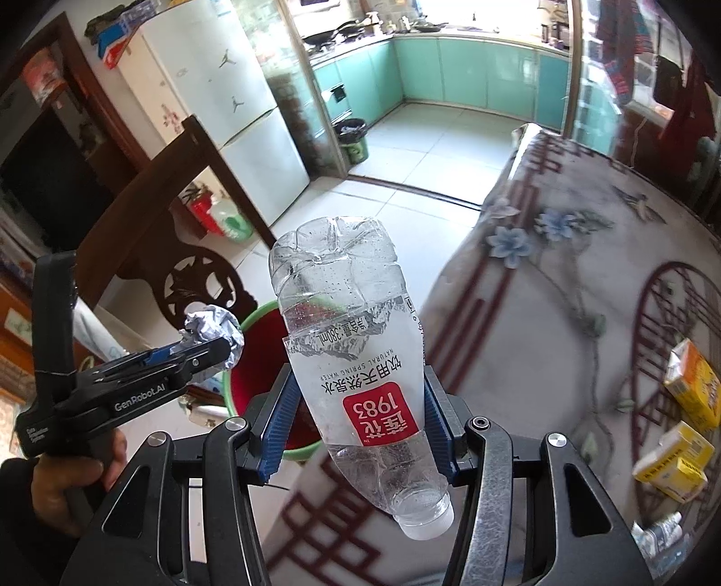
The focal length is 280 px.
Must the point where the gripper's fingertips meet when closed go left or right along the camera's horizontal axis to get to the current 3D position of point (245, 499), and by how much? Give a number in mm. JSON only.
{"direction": "left", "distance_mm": 28}

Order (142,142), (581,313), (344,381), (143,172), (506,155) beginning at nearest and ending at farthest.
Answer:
(344,381)
(581,313)
(143,172)
(142,142)
(506,155)

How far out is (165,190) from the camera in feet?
1.15

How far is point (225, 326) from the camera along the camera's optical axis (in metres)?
0.22

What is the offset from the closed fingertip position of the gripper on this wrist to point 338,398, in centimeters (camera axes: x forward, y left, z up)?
(-2.9, 0.8, -0.2)

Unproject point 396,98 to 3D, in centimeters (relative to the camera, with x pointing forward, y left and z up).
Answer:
(211.6, -38.6, 186.9)

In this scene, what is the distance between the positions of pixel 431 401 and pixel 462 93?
2.70 m

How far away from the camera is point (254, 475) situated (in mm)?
61

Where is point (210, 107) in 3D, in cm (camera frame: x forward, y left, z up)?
(94.1, 68.3, 88.1)

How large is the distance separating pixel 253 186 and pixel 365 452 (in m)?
1.55

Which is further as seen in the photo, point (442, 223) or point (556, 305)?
point (442, 223)

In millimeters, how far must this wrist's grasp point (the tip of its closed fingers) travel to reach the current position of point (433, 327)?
161

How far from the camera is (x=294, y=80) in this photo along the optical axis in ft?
3.87

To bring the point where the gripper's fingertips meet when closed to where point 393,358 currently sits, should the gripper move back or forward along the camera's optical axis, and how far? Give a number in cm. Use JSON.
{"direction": "back", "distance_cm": 3.0}

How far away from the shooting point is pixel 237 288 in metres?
0.52

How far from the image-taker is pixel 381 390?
0.318ft

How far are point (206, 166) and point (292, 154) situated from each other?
128.9 centimetres

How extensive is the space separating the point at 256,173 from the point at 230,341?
1.42 metres

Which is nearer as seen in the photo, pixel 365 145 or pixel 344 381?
pixel 344 381

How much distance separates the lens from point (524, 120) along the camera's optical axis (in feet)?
5.51

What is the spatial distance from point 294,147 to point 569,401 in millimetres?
1751

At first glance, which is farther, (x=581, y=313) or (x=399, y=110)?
(x=399, y=110)

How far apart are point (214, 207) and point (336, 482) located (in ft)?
5.44

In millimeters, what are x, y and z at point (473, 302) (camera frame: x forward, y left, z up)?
(272, -124, -7)

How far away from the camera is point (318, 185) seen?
1.73 meters

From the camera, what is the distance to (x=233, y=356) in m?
0.22

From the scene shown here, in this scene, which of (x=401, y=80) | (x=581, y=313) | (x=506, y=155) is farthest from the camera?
(x=401, y=80)
